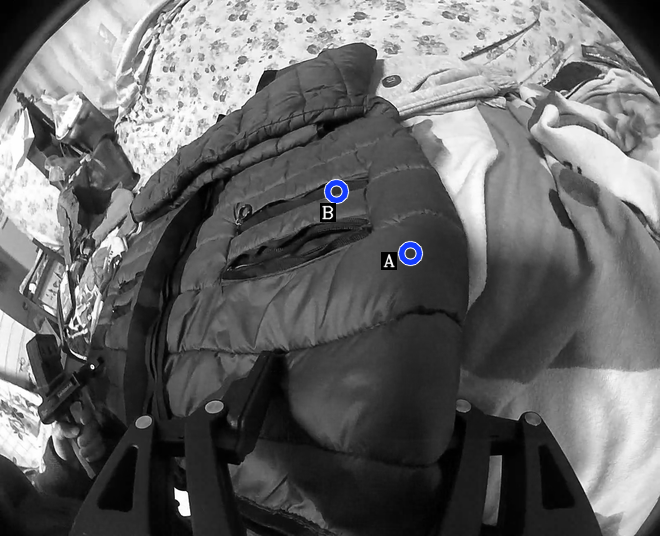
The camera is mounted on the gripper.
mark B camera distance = 6 in
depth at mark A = 4 in
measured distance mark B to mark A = 3 in
